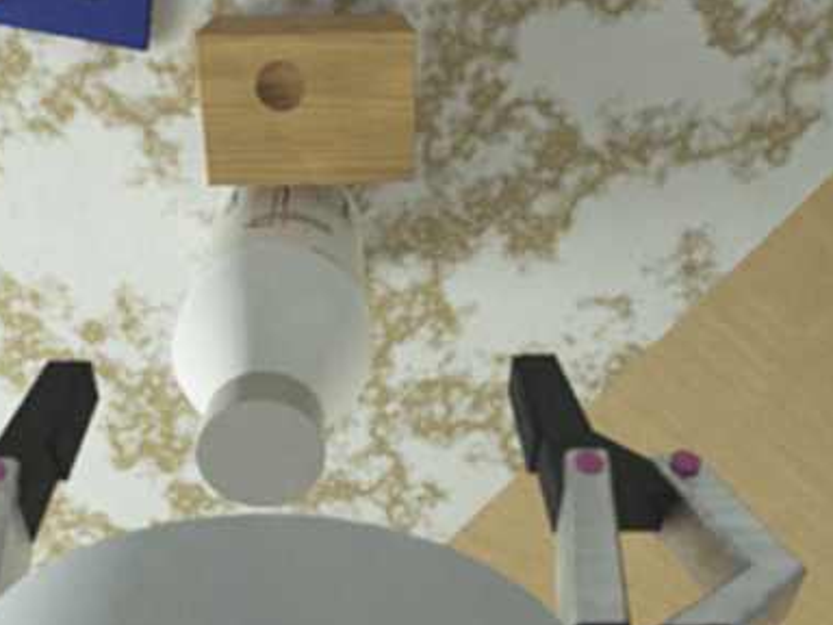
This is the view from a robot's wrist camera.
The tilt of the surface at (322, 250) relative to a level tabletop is 90°.
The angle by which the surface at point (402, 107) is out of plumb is 89°.
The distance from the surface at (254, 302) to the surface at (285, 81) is 84 millimetres.
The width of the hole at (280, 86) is 16 millimetres.
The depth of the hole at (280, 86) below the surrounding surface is 4 millimetres.
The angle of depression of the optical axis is 63°.
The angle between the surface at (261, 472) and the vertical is 90°.
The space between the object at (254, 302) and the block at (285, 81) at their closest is 4 millimetres.
